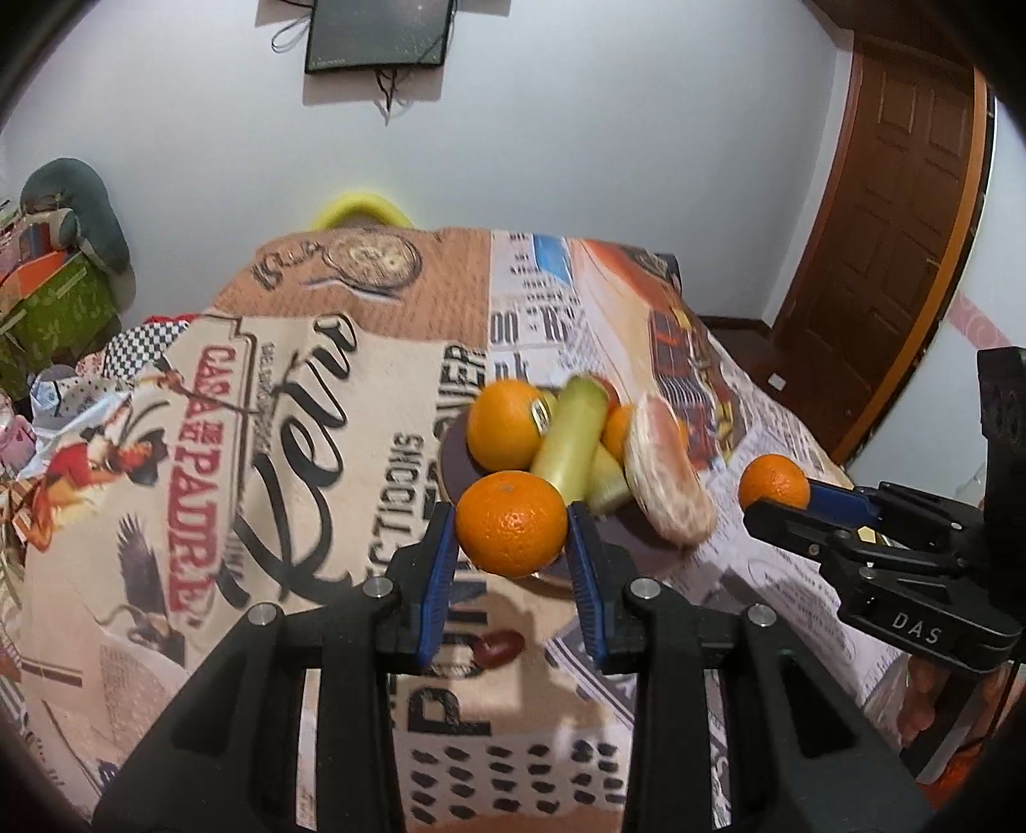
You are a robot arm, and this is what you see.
gripper opening for the small orange at (511, 519)	3.2 cm
camera-to-dark plate at (628, 527) distance	24.9 cm
